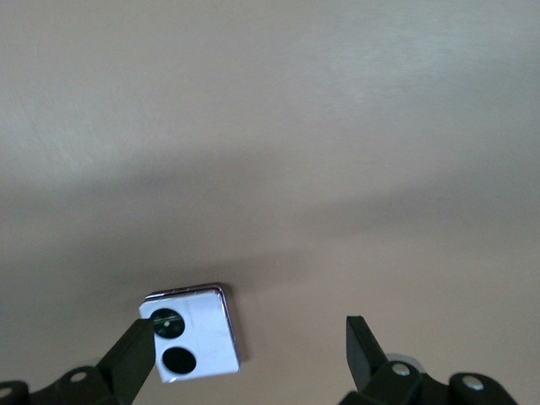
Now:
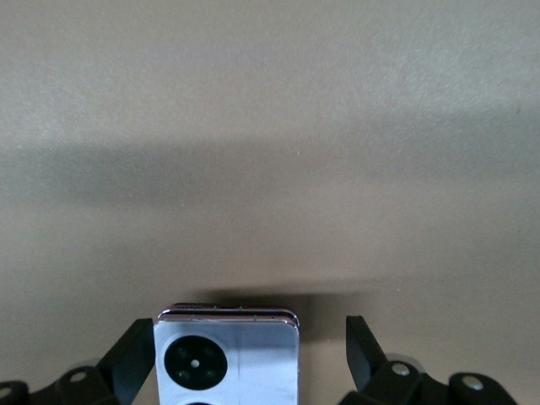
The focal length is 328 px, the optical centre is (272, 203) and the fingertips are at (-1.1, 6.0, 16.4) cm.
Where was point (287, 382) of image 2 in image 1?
[221, 325]
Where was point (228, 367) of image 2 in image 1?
[185, 321]
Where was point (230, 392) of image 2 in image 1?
[190, 337]
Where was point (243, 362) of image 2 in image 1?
[192, 317]
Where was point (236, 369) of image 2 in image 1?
[190, 322]
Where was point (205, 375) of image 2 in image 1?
[174, 330]
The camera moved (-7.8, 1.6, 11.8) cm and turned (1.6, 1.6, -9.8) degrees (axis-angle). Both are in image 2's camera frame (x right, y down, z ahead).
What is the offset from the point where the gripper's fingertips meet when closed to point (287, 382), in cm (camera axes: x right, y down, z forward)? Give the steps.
In image 1: (221, 325)
Lens distortion: small
Corrected for the turn = (221, 325) rotated by (-1.6, -1.6, 9.8) degrees = (190, 325)
Parallax in x = 190 - 287 = -97 px
Pixels from centre = 190 - 272 = -82 px
Depth = (focal length · move right - pixels from centre · move ahead) / parallax = (328 · (-7.8) - (-82) · 11.8) / (-97) = (-2558.4 - (-967.6)) / (-97) = -1590.8 / (-97) = 16.4 cm
Right of the camera = (x - centre x) · depth / focal length = (287 - 272) · 16.4 / 328 = 0.7 cm
Down from the camera = (y - centre y) · depth / focal length = (382 - 203) · 16.4 / 328 = 8.9 cm
From the fingertips = (right, down, depth) - fingertips = (0.7, 8.9, 16.4) - (-1.1, 6.0, 16.4) = (1.8, 2.9, 0.0) cm
If I closed now, would that point be between the fingertips? no
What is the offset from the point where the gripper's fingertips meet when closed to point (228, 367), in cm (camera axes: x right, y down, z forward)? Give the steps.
In image 1: (185, 321)
Lens distortion: small
Corrected for the turn = (185, 321) rotated by (-1.6, -1.6, 9.8) degrees = (154, 315)
Parallax in x = 154 - 228 = -74 px
Pixels from centre = 154 - 272 = -118 px
Depth = (focal length · move right - pixels from centre · move ahead) / parallax = (328 · (-7.8) - (-118) · 11.8) / (-74) = (-2558.4 - (-1392.4)) / (-74) = -1166 / (-74) = 15.8 cm
Right of the camera = (x - centre x) · depth / focal length = (228 - 272) · 15.8 / 328 = -2.1 cm
Down from the camera = (y - centre y) · depth / focal length = (367 - 203) · 15.8 / 328 = 7.9 cm
From the fingertips = (right, down, depth) - fingertips = (-2.1, 7.9, 15.8) - (-1.1, 6.0, 16.4) = (-1.0, 1.9, -0.6) cm
If I closed now, would that point be between the fingertips? no
